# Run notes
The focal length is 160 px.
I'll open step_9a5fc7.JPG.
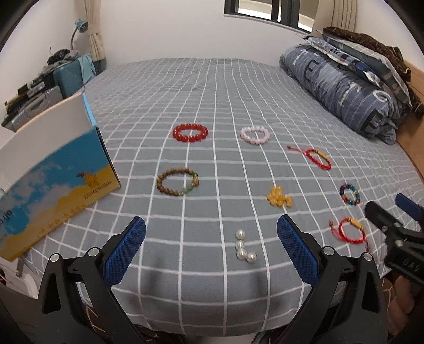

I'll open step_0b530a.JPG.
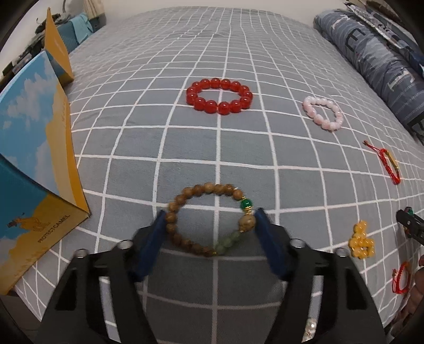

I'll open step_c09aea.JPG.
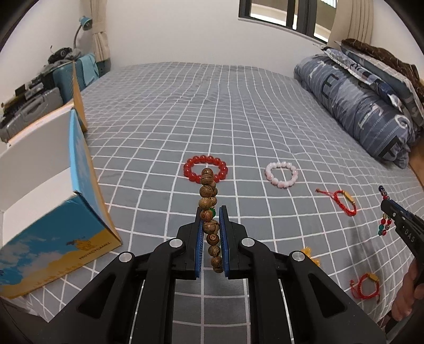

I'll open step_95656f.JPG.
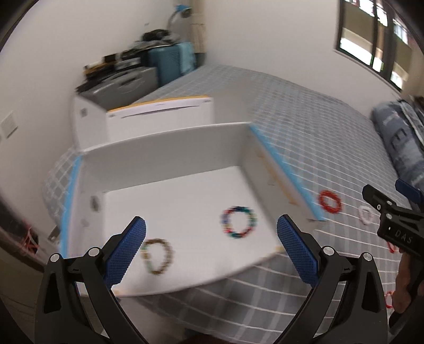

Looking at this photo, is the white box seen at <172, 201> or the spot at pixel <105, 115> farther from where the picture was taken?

spot at pixel <105, 115>

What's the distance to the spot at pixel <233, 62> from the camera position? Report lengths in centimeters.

104.1

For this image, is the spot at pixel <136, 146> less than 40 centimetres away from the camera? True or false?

True

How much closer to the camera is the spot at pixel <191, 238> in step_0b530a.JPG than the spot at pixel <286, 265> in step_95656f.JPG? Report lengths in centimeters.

13.3

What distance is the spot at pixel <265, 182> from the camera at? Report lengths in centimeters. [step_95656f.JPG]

30.0

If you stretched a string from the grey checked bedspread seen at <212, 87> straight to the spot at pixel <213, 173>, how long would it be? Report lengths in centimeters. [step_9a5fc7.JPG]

53.7

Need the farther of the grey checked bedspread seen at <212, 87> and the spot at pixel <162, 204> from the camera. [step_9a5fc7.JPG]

grey checked bedspread seen at <212, 87>

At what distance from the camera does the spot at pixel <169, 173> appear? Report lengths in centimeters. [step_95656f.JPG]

33.9

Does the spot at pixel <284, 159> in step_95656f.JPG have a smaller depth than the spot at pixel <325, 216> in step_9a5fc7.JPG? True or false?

False

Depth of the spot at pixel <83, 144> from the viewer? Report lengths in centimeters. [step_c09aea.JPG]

22.5

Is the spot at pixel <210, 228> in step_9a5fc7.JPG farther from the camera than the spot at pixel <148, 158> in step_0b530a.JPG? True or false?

True

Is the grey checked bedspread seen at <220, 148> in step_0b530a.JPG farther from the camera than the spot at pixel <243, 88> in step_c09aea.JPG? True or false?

False

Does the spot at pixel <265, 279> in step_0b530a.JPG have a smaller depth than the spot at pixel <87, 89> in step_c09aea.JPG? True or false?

True

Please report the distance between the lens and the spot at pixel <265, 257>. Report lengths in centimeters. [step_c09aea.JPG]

6.3

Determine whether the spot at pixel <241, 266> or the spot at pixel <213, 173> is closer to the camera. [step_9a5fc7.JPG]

spot at pixel <241, 266>

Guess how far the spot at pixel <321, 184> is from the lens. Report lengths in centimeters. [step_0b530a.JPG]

12.7

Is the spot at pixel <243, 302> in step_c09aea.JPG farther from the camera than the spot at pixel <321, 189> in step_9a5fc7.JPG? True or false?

False

